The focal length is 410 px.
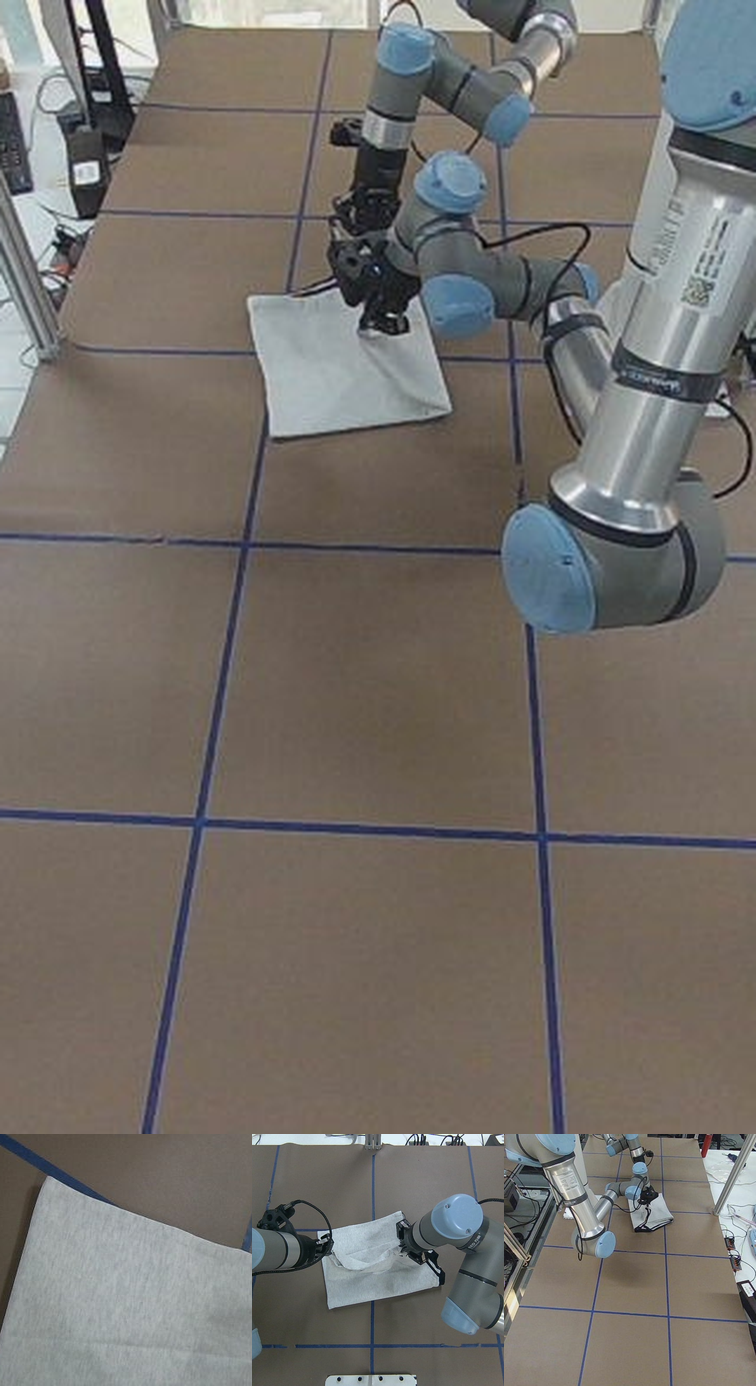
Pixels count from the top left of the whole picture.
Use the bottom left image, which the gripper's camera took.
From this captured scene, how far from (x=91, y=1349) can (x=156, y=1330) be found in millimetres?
60

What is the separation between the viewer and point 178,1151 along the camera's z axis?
388 mm

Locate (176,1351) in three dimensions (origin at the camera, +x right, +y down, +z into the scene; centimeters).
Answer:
(4.4, 7.9, 35.4)

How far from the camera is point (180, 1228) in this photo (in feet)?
1.237

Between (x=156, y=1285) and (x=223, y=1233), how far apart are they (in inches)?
3.69

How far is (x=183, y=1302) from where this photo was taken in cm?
36.3

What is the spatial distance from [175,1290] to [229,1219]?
9.8 cm

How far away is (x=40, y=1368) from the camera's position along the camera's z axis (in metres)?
0.302

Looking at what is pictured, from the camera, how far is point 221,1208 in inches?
15.74

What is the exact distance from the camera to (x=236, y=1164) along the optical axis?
16.41 inches

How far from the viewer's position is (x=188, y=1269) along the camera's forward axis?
0.371m

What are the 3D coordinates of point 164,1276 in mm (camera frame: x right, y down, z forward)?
(34, 15, 359)

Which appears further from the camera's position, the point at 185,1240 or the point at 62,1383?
the point at 185,1240

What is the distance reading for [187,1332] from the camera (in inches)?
14.21

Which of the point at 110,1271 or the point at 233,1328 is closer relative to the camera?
the point at 110,1271

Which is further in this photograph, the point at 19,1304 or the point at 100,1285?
the point at 100,1285

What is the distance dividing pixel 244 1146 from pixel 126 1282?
20.2 cm

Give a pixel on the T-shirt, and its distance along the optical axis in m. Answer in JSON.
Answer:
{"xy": [155, 1333], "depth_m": 0.347}
